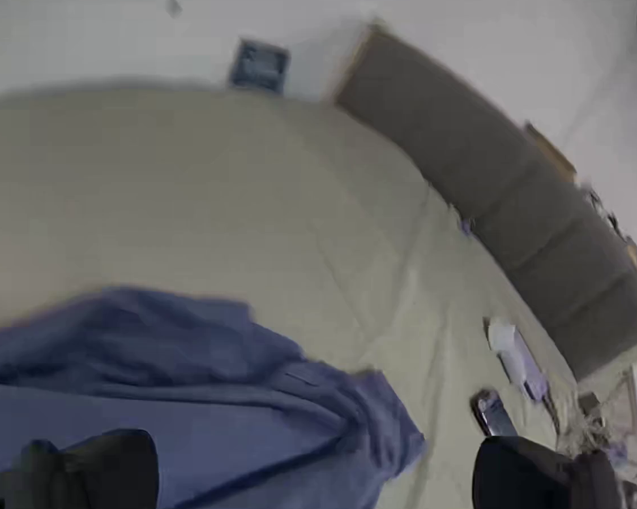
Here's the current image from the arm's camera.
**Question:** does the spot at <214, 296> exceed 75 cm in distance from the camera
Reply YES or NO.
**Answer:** NO.

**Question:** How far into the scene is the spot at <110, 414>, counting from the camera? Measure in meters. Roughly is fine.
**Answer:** The z-distance from the camera to the spot at <110, 414> is 0.19 m.

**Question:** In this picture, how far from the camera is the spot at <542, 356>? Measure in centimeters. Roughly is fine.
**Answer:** The camera is separated from the spot at <542, 356> by 59 cm.

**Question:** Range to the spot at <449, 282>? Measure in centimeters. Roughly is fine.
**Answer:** The distance from the camera to the spot at <449, 282> is 59 cm.

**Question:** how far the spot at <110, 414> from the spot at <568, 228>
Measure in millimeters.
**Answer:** The straight-line distance between the spot at <110, 414> and the spot at <568, 228> is 847 mm.

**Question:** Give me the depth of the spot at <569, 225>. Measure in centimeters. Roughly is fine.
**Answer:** From the lens, the spot at <569, 225> is about 58 cm away.

